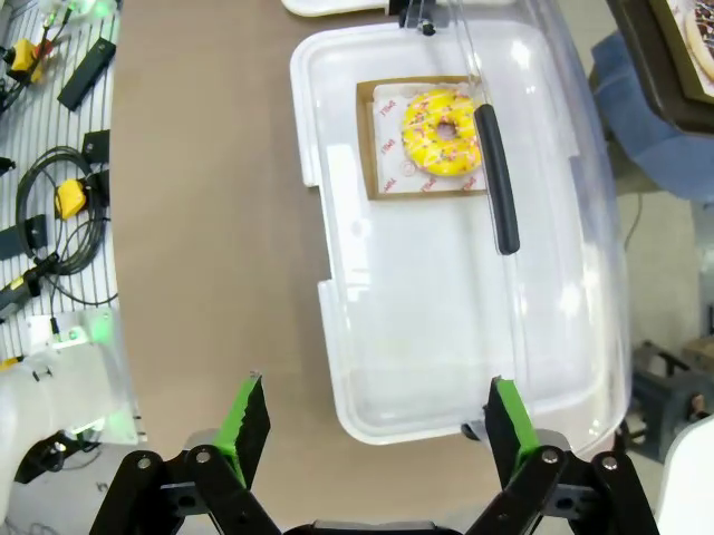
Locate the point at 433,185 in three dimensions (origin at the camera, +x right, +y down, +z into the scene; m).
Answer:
(0.080, -0.099, 0.415)

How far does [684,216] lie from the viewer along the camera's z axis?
1.016 meters

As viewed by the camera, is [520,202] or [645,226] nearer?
[520,202]

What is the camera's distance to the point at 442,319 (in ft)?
1.377

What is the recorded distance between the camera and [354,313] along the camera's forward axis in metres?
0.421

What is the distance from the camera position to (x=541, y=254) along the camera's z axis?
415mm

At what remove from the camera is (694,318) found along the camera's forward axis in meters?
1.031

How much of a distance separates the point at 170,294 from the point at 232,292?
80mm

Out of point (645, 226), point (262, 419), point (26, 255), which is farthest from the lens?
point (645, 226)

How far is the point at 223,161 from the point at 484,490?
503 millimetres

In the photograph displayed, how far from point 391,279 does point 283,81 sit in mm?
259

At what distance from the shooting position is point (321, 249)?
431 millimetres

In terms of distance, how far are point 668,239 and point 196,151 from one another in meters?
1.326

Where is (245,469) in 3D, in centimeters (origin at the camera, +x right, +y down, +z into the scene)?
(-3.2, 5.5, 10.5)

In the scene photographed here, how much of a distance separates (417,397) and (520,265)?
0.182 meters

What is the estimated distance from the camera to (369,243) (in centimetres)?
41.9

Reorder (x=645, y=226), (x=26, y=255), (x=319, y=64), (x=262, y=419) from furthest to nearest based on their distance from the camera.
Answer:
(x=645, y=226)
(x=26, y=255)
(x=319, y=64)
(x=262, y=419)

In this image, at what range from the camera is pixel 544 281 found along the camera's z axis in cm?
41.5

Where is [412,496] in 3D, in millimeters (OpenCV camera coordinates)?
(66, 264, 438)

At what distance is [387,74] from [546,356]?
364 millimetres

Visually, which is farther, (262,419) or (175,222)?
(175,222)

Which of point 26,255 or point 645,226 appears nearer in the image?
point 26,255

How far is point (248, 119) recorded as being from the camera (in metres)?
0.429
